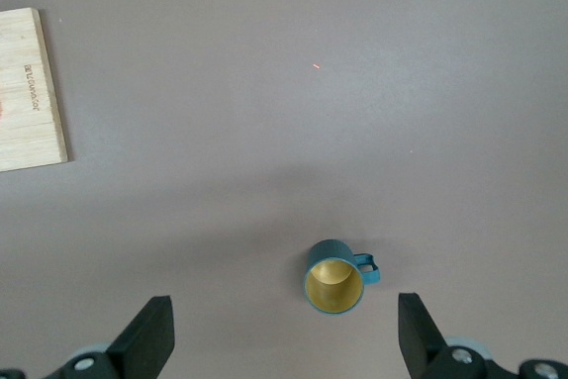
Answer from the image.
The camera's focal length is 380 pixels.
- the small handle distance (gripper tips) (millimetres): 442
